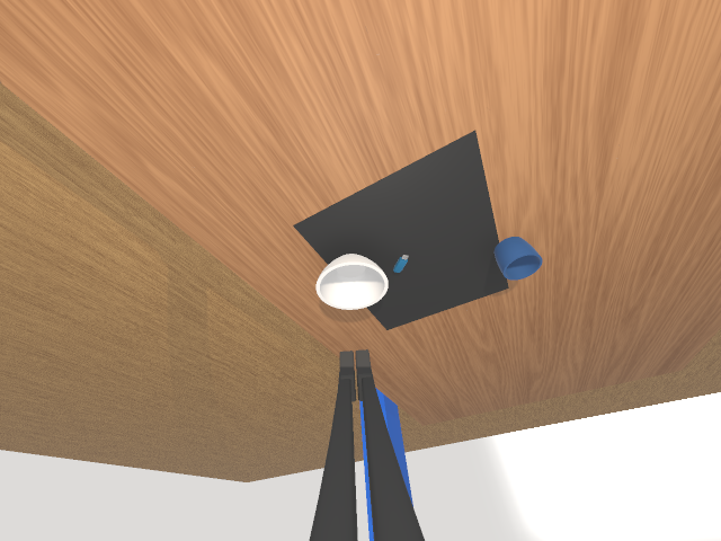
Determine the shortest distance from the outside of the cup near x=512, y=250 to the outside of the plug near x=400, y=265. 12 cm.
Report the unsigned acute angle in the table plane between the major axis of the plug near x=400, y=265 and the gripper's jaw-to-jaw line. 70 degrees.
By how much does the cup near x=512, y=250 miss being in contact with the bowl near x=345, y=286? 15 cm.
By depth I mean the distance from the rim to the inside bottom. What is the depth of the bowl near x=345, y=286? 4 cm.
